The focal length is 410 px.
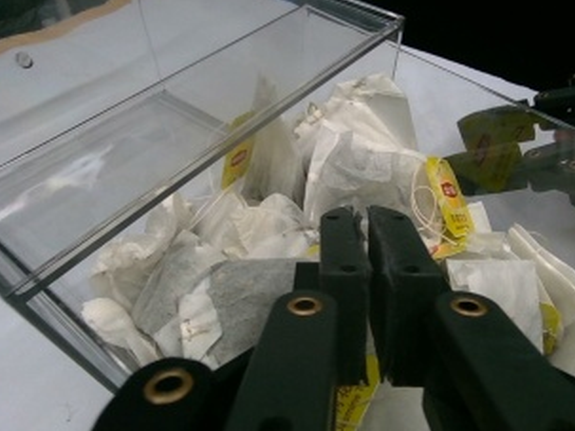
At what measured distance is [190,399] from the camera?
0.055 m

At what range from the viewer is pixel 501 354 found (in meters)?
0.058

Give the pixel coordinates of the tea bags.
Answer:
(355, 160)

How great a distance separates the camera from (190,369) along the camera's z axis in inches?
2.39

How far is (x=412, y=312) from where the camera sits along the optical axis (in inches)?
3.04

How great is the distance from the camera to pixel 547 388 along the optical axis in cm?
5.2

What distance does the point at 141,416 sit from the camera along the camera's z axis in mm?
53

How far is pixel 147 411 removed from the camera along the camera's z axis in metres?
0.054
